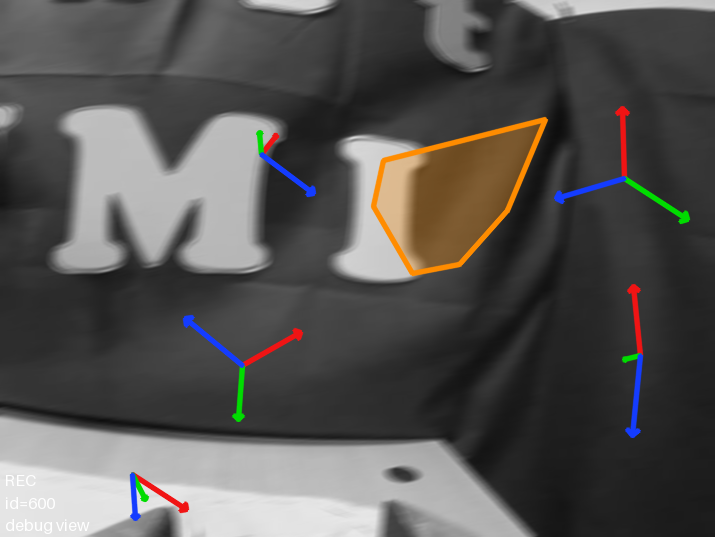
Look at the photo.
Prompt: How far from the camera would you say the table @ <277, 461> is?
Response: About 65.8 cm.

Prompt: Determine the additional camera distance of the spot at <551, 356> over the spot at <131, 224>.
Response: Something like 32.2 cm.

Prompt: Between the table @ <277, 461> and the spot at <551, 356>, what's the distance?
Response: That's roughly 69.3 cm.

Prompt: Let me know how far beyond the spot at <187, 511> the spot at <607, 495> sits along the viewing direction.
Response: 25.2 cm farther.

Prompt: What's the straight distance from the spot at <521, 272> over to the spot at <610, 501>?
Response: About 62.4 cm, straight-line.

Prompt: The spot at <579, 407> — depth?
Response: 85.0 cm, roughly.

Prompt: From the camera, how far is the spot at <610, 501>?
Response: Roughly 69.2 cm from the viewpoint.

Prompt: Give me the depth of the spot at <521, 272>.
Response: Roughly 93.5 cm.

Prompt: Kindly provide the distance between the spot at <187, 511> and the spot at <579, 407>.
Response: Approximately 84.7 cm.

